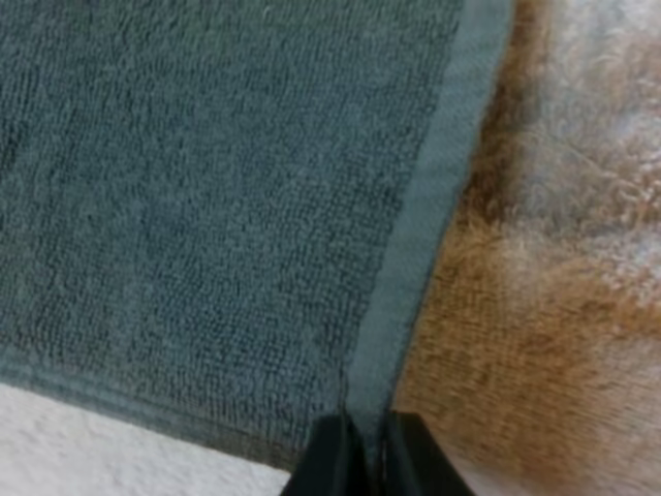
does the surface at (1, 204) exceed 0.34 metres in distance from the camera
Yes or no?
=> No
